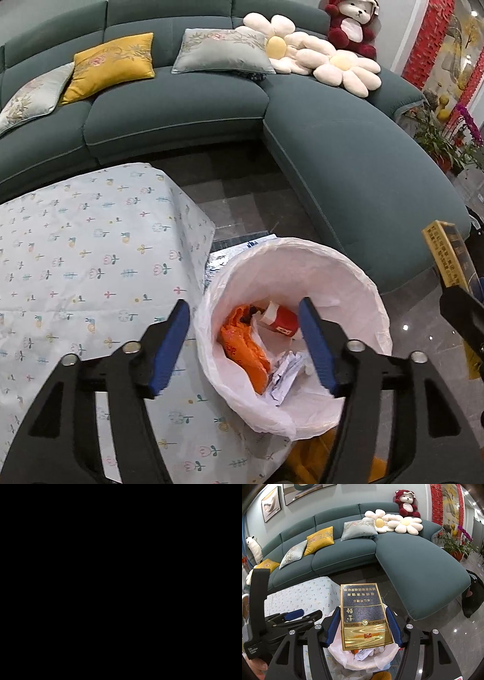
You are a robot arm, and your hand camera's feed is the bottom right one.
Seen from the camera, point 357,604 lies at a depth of four inches.
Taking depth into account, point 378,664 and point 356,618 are eight inches apart.
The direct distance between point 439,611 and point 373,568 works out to thirty-eight inches.
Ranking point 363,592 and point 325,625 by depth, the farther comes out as point 363,592.
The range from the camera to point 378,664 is seven inches.
